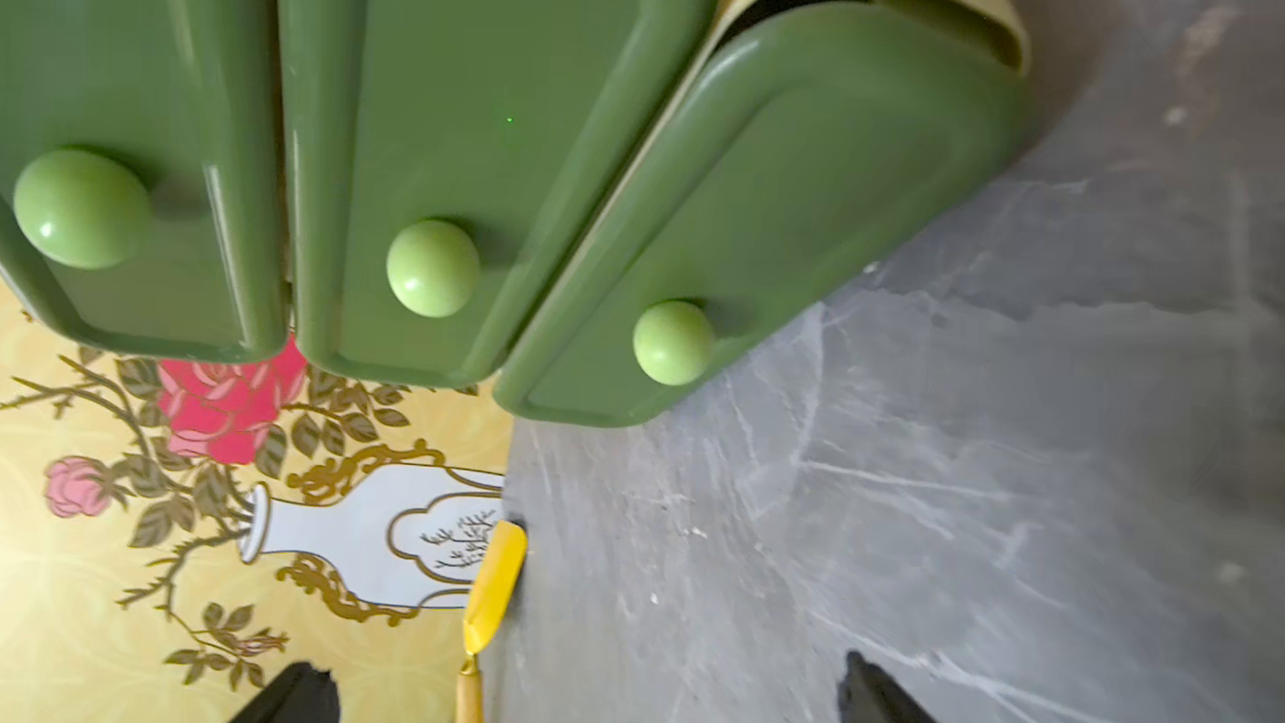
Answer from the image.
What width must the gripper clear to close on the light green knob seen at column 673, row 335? 0.022 m
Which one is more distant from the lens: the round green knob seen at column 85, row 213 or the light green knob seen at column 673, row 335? the light green knob
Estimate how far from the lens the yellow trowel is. 0.429 m
